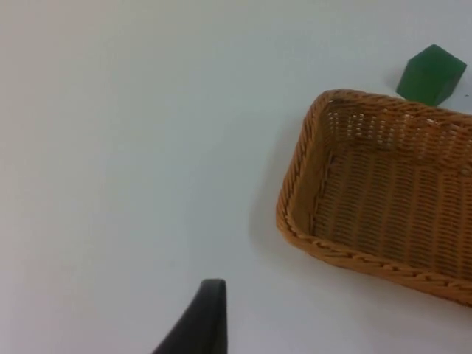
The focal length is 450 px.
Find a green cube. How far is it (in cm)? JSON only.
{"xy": [433, 73], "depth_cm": 51.1}
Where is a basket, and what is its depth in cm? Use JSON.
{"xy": [376, 195], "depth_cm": 46.5}
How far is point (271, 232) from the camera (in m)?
0.45
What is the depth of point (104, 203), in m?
0.46
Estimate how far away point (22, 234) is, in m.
0.44
